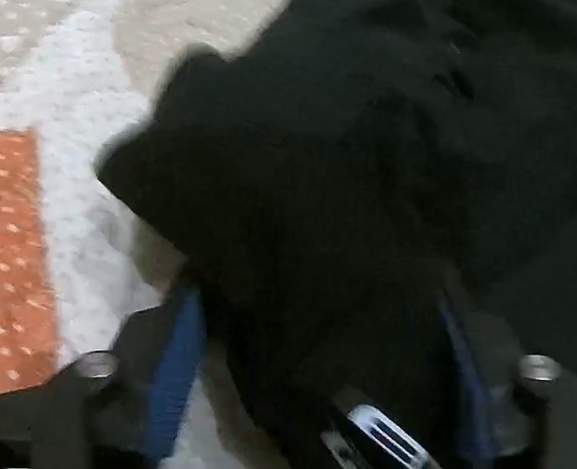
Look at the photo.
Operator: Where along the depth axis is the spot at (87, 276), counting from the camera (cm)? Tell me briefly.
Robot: 12.4 centimetres or so.
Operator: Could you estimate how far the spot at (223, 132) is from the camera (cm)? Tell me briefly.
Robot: That's 11.2 centimetres.
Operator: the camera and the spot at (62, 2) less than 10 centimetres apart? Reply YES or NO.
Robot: NO.
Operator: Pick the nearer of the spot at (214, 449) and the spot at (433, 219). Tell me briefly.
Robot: It's the spot at (214, 449).
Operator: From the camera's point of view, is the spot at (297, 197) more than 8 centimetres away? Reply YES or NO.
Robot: YES.
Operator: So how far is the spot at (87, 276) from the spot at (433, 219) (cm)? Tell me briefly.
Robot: Straight line: 9.4 centimetres.
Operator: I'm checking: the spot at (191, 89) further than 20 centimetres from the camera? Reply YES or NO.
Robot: NO.
